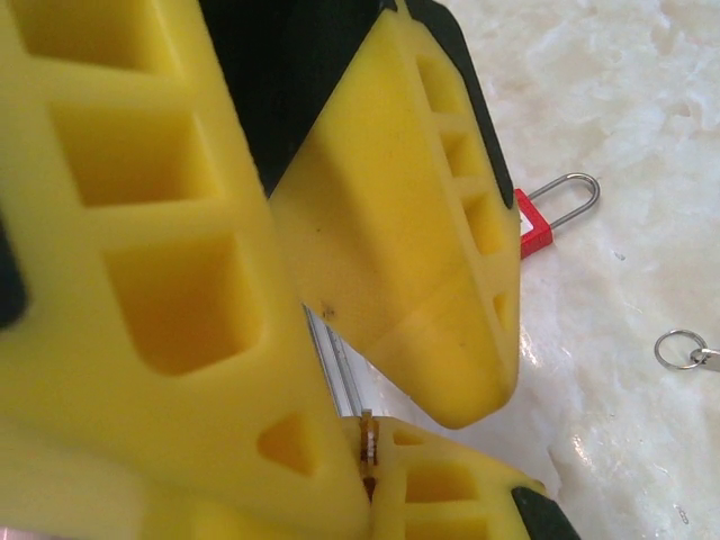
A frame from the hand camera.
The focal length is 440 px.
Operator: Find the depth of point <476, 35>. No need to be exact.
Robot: 15 in
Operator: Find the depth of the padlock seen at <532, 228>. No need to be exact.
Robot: 11 in
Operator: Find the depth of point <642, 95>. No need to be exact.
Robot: 12 in
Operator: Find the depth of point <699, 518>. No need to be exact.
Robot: 8 in
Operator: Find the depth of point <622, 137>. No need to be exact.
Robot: 12 in
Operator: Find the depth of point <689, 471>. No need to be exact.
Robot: 8 in
